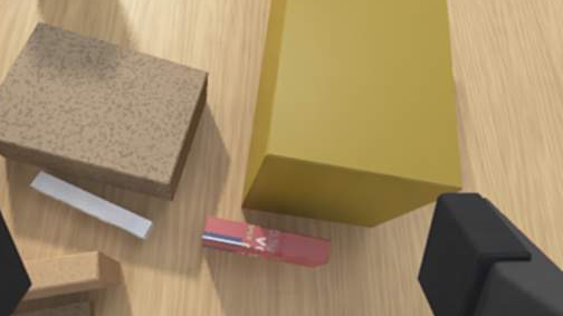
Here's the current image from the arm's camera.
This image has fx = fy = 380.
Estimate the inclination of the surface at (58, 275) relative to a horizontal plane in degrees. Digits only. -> 0
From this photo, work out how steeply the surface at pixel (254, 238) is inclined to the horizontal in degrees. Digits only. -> 0
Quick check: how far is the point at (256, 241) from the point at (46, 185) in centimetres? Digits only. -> 11.8
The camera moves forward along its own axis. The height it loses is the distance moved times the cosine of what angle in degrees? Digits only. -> 24
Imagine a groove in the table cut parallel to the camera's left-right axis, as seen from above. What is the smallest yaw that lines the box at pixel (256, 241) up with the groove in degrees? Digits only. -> 9
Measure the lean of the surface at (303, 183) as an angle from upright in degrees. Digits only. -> 0
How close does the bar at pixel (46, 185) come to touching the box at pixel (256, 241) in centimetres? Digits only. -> 2.9
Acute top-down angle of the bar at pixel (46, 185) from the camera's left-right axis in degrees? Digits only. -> 23
